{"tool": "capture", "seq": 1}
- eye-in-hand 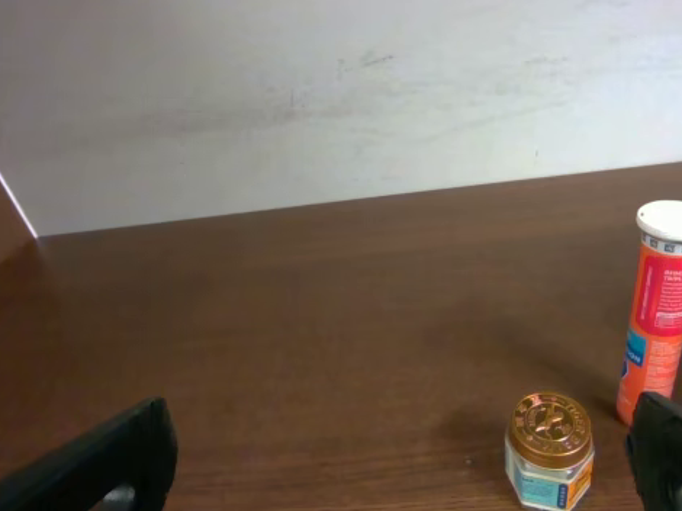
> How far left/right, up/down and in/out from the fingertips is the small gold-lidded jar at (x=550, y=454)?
66 mm to the right; 104 mm down; 81 mm forward
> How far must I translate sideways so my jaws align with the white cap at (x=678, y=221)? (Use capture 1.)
127 mm to the right
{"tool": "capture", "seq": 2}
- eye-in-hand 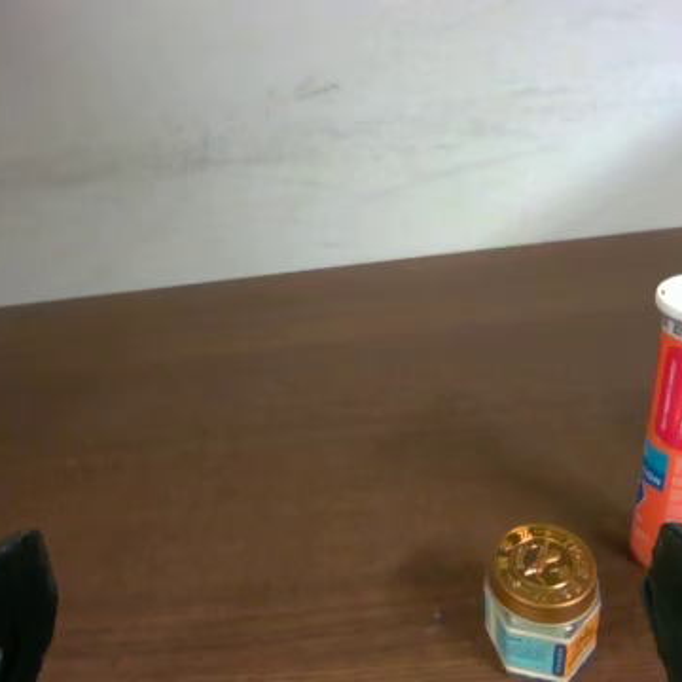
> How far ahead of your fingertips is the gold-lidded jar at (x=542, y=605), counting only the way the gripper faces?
82 mm
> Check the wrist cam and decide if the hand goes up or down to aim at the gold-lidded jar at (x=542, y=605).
down
